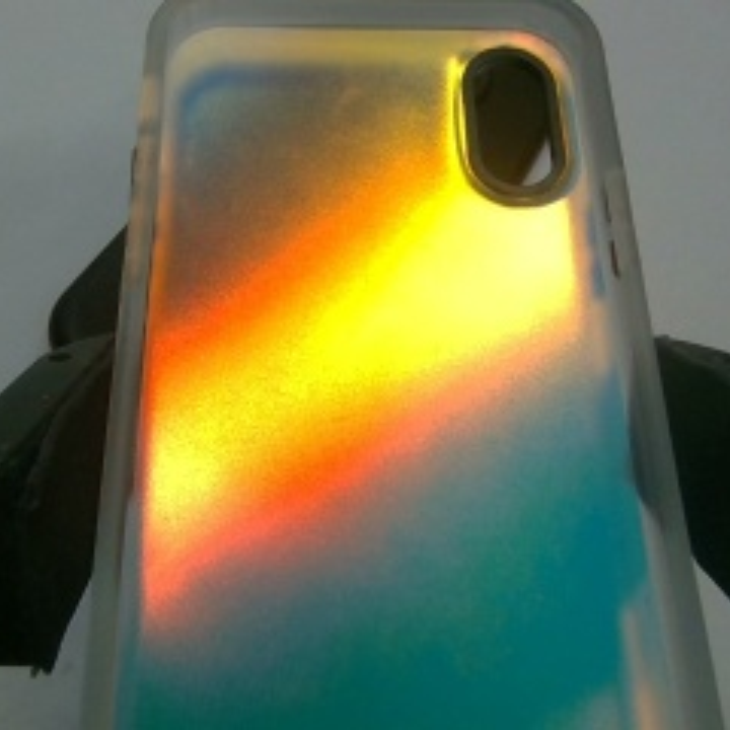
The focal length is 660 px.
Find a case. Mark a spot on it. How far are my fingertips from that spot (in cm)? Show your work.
Where the fingertips would meet: at (373, 403), depth ≈ 11.2 cm
Case: at (396, 552), depth ≈ 7.7 cm
Forward = object depth - fingertip depth = 7.7 - 11.2 = -3.5 cm
Right of the fingertips ≈ -0.1 cm
Down from the fingertips ≈ 1.5 cm
Total distance = √(forward² + right² + down²) = √((-3.5)² + (-0.1)² + 1.5²) = 3.8 cm
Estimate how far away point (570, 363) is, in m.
0.08
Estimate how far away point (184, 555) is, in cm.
7.6
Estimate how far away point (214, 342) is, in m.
0.08
